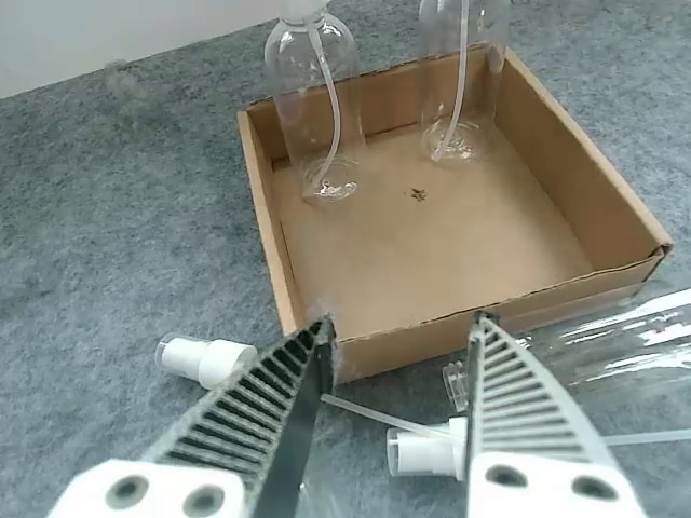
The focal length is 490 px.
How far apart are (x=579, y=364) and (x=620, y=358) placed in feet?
0.06

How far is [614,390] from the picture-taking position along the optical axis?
0.20 metres

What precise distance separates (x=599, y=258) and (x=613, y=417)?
0.07 metres

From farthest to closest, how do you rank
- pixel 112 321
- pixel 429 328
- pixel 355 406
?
pixel 112 321 → pixel 355 406 → pixel 429 328

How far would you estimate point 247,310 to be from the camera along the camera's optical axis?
23.8 centimetres

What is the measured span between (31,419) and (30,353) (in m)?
0.04

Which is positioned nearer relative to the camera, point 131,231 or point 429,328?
point 429,328

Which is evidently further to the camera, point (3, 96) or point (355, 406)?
point (3, 96)

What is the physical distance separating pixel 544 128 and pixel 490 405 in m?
0.19

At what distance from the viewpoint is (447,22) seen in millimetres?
223

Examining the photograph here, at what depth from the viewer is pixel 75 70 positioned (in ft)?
1.24

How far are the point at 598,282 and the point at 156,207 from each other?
23.4 centimetres

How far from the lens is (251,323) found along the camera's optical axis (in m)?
0.23

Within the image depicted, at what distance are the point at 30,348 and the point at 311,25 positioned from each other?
202 mm

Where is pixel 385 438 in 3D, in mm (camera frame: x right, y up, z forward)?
(17, -73, 197)

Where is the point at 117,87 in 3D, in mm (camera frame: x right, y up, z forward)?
(-169, 127, 363)

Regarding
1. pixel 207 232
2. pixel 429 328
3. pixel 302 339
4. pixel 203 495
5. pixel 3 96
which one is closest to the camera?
pixel 203 495

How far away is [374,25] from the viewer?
1.212 feet

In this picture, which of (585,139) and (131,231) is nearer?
(585,139)

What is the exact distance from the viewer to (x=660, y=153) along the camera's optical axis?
0.872ft

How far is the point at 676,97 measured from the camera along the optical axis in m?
0.29

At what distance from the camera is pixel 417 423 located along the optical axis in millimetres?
198

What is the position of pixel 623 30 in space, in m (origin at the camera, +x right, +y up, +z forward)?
(0.191, 0.156, 0.333)
